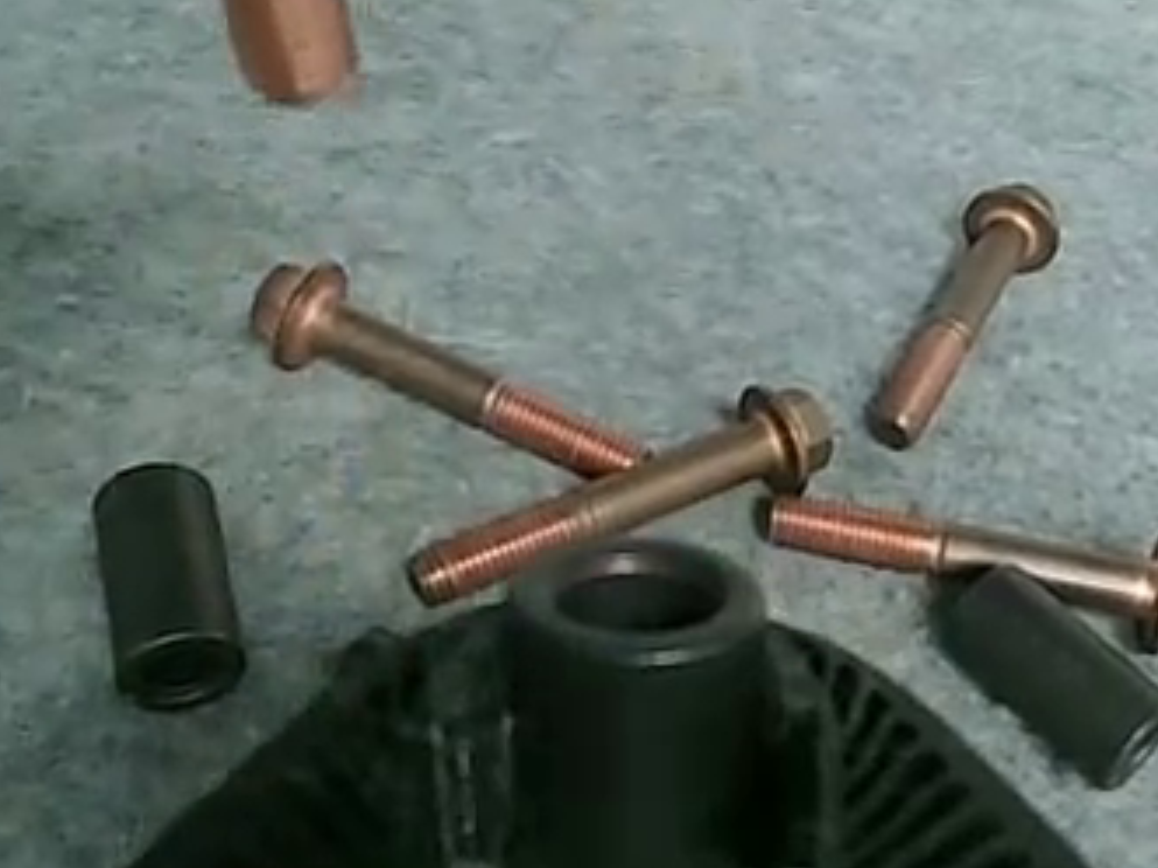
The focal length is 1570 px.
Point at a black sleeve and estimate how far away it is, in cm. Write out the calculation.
Pixel: (634, 827)
Edges: (507, 809), (787, 807)
Span in pixels = sqrt((787 - 507)**2 + (809 - 807)**2) = 280 px
True span ~ 2.1 cm
Distance = focal length * true span / span in pixels = 1570 * 2.1 / 280 = 11.8 cm
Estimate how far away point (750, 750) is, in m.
0.118
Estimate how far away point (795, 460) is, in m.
0.269
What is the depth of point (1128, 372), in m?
0.310
